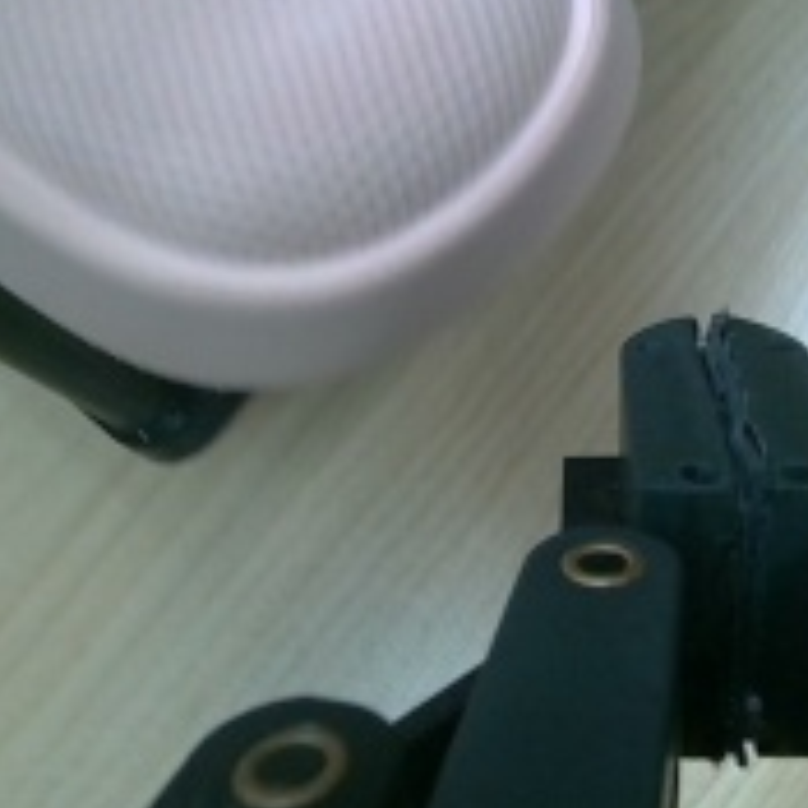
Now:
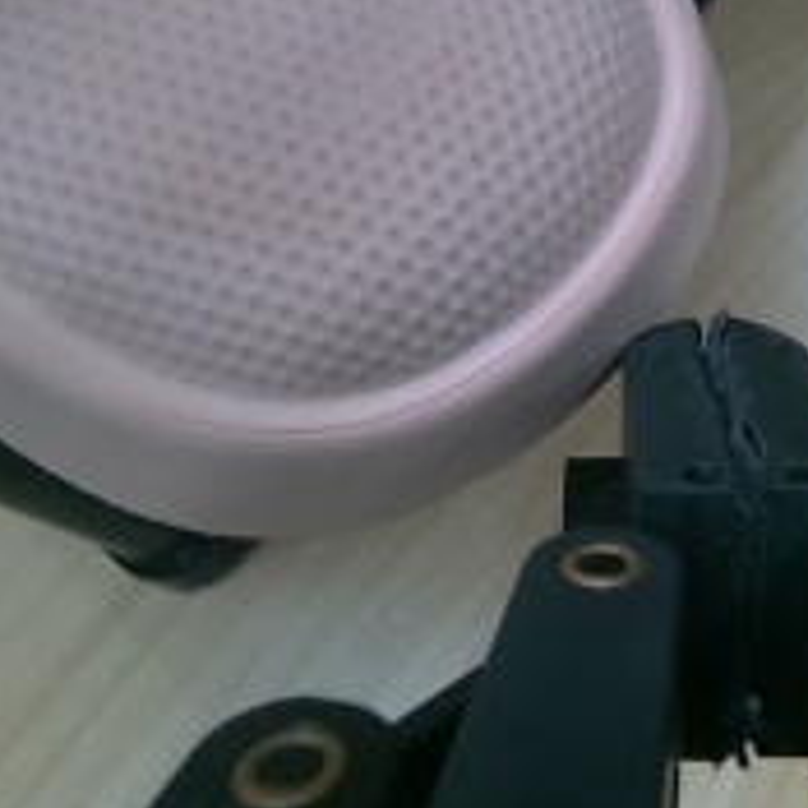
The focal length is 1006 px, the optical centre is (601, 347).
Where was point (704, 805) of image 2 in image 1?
hidden
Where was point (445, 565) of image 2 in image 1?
[398, 430]
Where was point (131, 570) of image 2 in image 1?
[122, 440]
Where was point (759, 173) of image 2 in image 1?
[679, 80]
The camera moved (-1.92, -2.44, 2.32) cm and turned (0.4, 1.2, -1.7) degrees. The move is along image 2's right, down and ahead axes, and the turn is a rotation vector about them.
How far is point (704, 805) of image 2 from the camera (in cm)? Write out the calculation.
Same point in image 1: hidden, so can't triangulate
Depth by eye ≈ 17.5 cm
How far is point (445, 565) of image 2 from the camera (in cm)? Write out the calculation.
Same point in image 1: (398, 430)
Lens distortion: small
Without the rotation = (398, 430) rotated by (-0.4, -1.2, 1.7) degrees = (373, 431)
Parallax in y = 431 − 565 = -134 px
Pixels from centre = 431 − 347 = 84 px
Depth = (focal length × move down − pixels from centre × move ahead) ÷ parallax = (1006 × (-2.44) − 84 × 2.32) ÷ (-134) = (-2454.64 − 194.88) ÷ (-134) = -2649.52 ÷ (-134) = 19.8 cm
